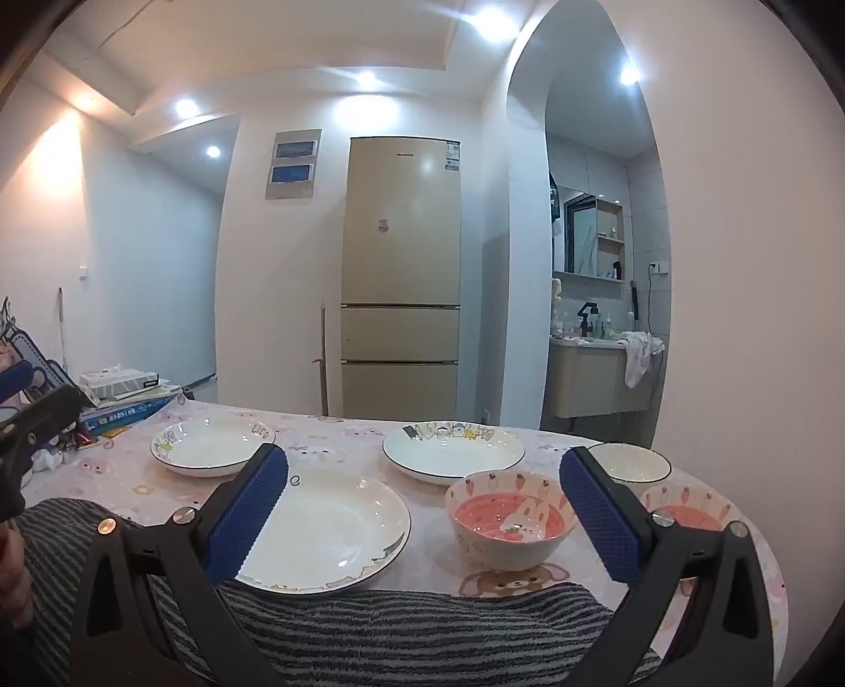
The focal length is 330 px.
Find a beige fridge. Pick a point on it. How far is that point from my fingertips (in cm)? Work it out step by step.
Where the fingertips would meet: at (423, 442), depth ≈ 12.9 cm
Beige fridge: at (400, 311), depth ≈ 138.5 cm
Forward = object depth − fingertip depth = 138.5 − 12.9 = 125.6 cm
Right of the fingertips ≈ -8.9 cm
Down from the fingertips ≈ -21.5 cm
Straight-line distance = √(forward² + right² + down²) = √(125.6² + (-8.9)² + (-21.5)²) = 127.7 cm
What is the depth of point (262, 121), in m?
1.61
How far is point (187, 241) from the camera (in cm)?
275.0
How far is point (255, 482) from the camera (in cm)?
8.2
